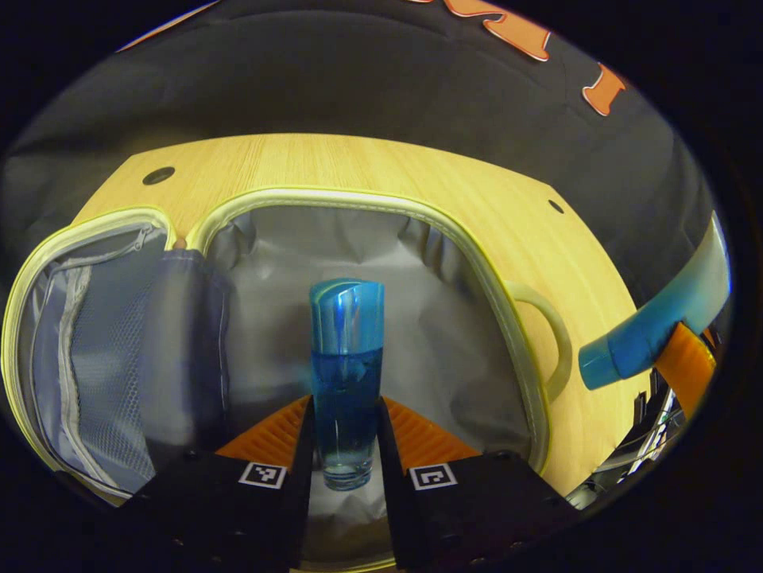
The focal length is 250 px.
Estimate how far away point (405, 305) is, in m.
0.24
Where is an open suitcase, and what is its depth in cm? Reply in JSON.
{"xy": [286, 197], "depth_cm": 21.5}
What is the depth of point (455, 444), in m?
0.08
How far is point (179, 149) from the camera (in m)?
0.38
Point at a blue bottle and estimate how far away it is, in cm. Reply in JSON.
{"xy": [346, 375], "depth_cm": 11.8}
